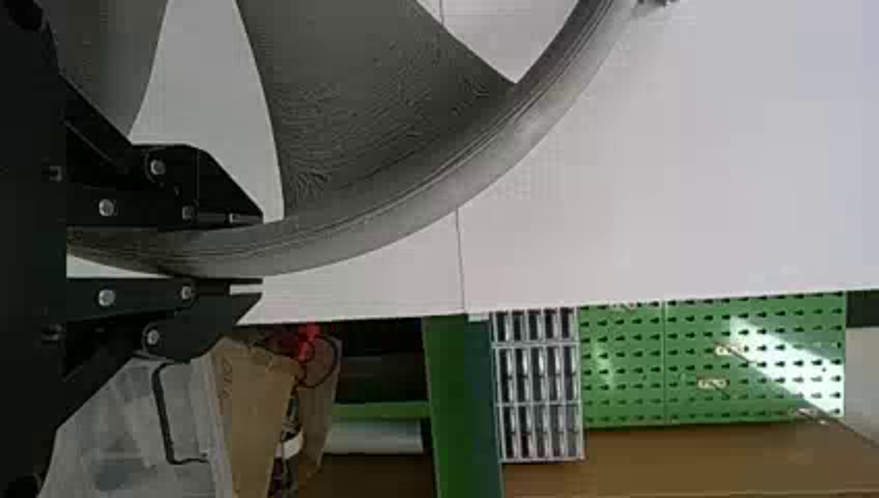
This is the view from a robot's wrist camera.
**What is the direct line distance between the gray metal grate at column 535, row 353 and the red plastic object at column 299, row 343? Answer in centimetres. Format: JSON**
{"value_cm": 60.0}

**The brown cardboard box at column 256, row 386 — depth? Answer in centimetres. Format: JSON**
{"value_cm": 82.6}

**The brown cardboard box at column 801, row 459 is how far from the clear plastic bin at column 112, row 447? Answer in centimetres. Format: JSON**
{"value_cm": 159.4}

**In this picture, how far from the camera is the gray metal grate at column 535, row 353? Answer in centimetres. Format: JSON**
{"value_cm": 117.2}

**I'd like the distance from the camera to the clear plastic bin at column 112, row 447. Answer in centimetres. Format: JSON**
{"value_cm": 88.4}

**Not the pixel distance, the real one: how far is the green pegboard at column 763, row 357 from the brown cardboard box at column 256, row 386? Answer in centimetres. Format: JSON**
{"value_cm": 134.2}

